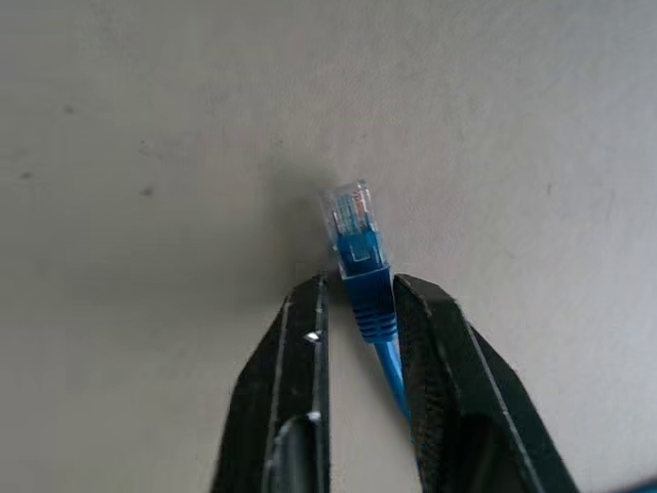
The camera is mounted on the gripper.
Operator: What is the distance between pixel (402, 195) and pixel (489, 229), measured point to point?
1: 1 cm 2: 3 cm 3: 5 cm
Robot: 2
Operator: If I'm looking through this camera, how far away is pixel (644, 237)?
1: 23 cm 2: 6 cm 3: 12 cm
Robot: 3
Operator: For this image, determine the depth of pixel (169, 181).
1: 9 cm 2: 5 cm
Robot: 1
